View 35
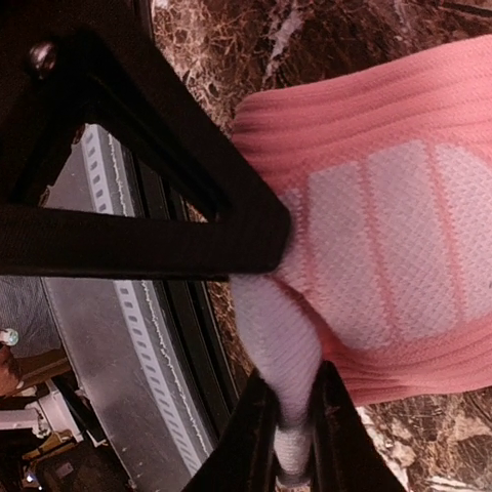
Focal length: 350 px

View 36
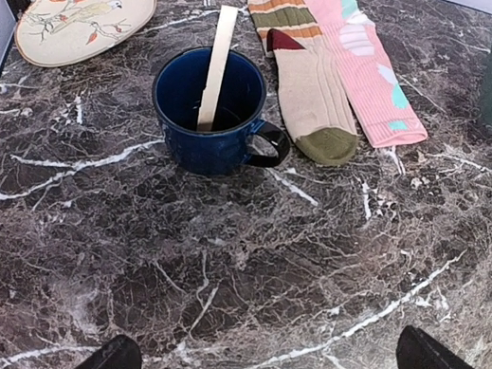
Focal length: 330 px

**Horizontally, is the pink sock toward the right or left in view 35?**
right

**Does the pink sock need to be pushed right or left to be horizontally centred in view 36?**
left

